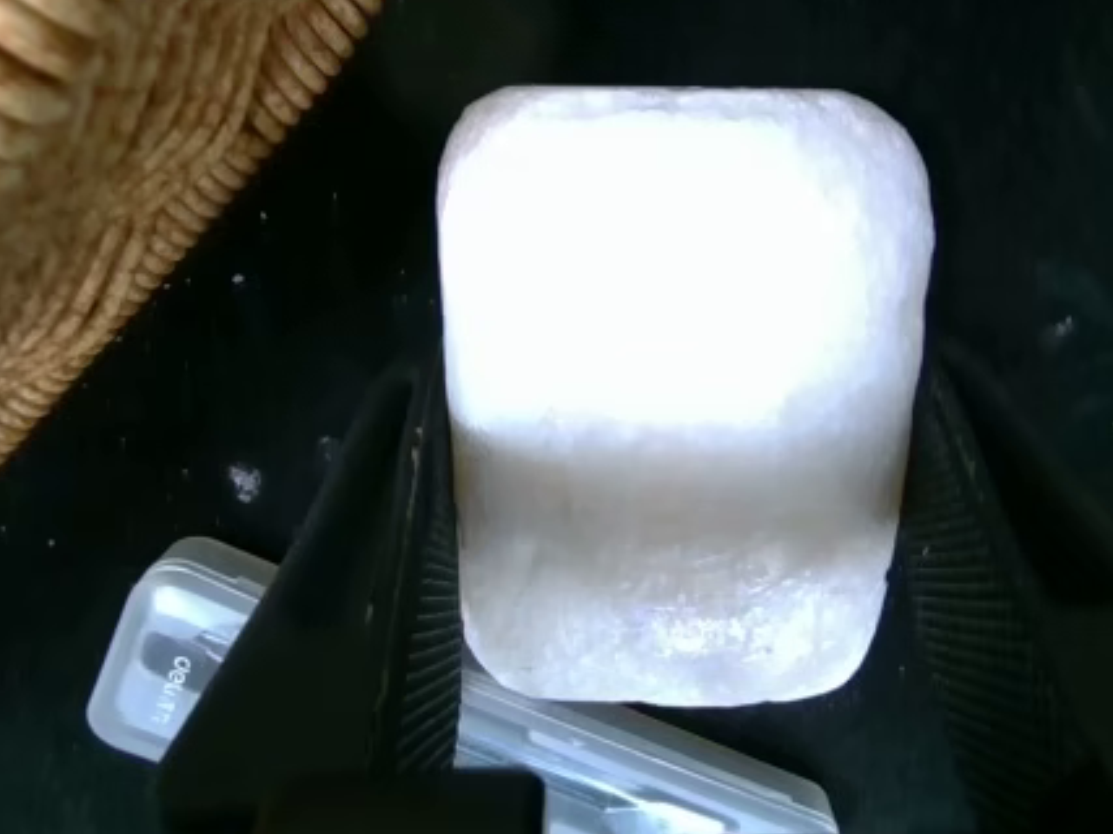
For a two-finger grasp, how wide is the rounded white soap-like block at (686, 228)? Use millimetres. 59 millimetres
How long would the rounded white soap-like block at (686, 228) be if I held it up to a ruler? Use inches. 3.2 inches
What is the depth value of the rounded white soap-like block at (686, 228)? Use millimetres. 99 millimetres
